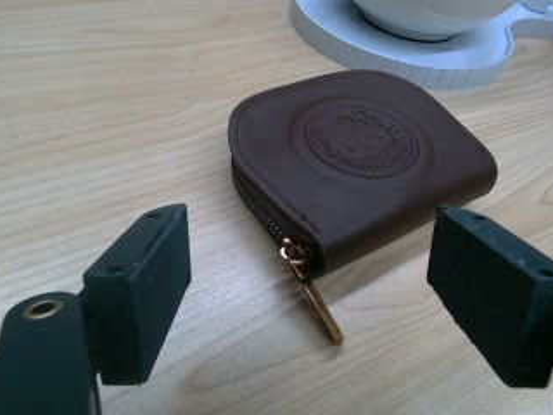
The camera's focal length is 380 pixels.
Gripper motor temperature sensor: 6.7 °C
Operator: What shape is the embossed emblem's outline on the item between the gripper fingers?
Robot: Round
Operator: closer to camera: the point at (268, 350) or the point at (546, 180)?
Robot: The point at (268, 350)
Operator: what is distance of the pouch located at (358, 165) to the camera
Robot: Approximately 15cm
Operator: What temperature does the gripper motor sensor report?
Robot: 6.7 °C
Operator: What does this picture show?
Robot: A dark brown zippered wallet lies on a light wood-grain surface between two black gripper fingers, with part of a white object behind it.
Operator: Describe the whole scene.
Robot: A dark brown wallet with an embossed emblem and a brass-coloured zipper pull rests on a pale wood-grain surface. Black gripper fingers reach in from the left and right. At the top right, a white, rounded object sits on a pale base with a ridged edge.
